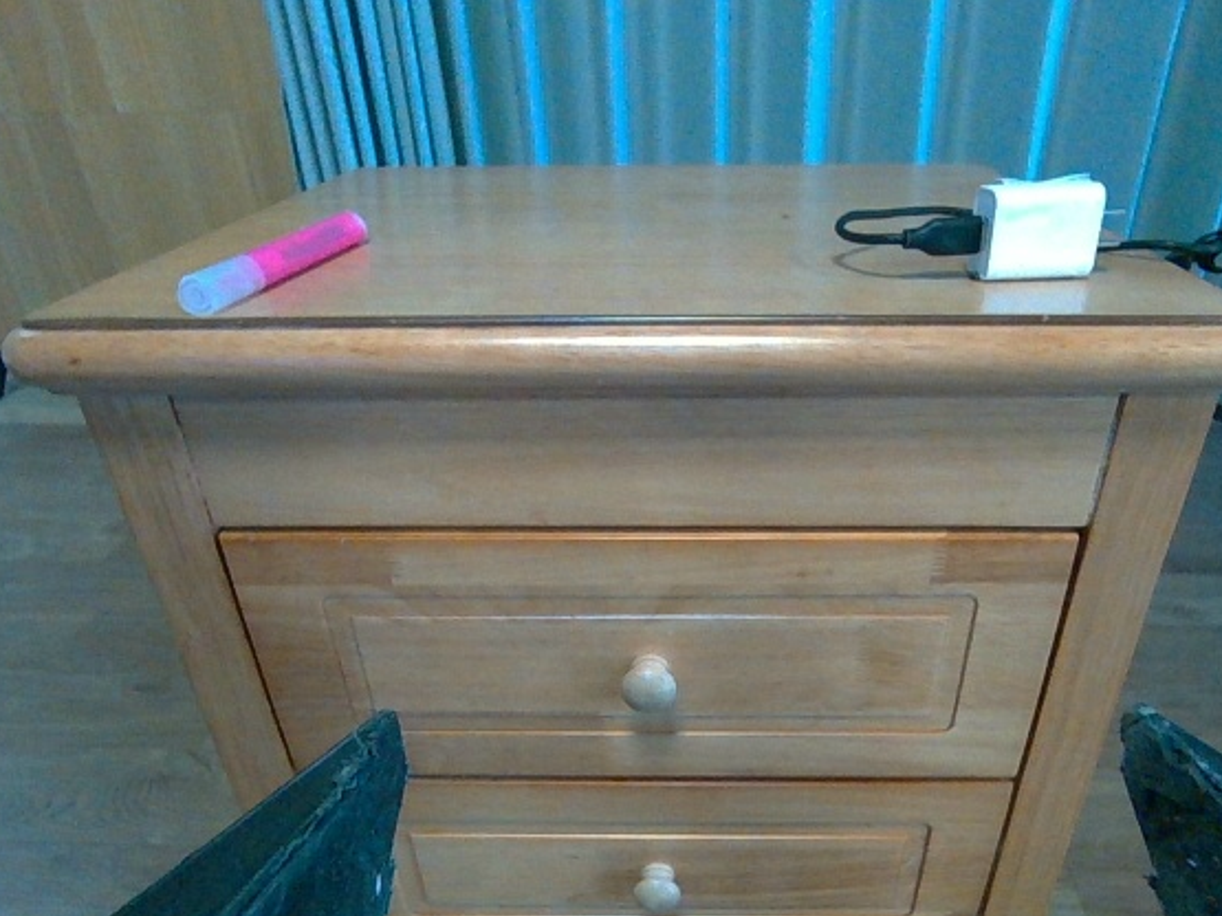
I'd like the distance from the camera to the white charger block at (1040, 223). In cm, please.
About 34.6 centimeters.
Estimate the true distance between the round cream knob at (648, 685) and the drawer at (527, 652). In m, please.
Looks like 0.058 meters.
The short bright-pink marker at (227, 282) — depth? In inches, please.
Maybe 13.2 inches.
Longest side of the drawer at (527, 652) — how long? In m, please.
It's 0.367 meters long.
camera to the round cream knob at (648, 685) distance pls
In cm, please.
39.8 centimeters.
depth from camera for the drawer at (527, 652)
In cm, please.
The depth is 40.4 centimeters.
